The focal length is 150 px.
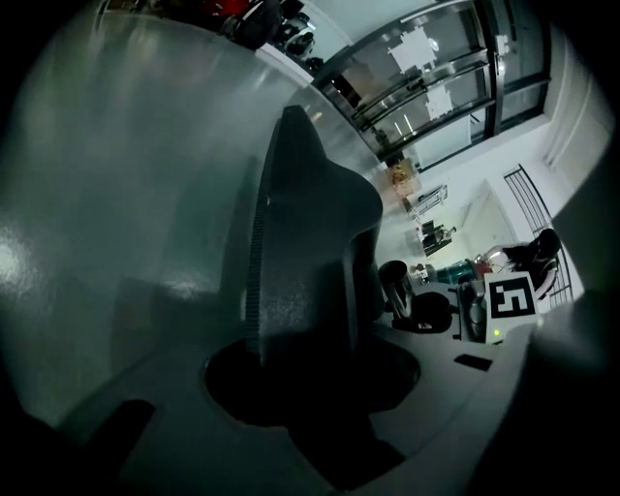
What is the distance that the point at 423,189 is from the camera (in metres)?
2.612

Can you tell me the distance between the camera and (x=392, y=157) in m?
2.225

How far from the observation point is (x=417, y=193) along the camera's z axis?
9.028 feet

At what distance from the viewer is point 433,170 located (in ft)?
7.521

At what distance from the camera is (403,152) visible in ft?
6.988

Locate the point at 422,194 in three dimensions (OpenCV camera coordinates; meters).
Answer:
(2.576, -1.192, 2.759)

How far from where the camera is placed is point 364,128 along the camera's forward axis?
67.36 inches

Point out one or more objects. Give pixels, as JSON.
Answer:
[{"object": "nozzle", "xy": [310, 251]}]

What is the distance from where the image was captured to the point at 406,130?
168.7cm

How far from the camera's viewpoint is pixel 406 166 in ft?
6.835
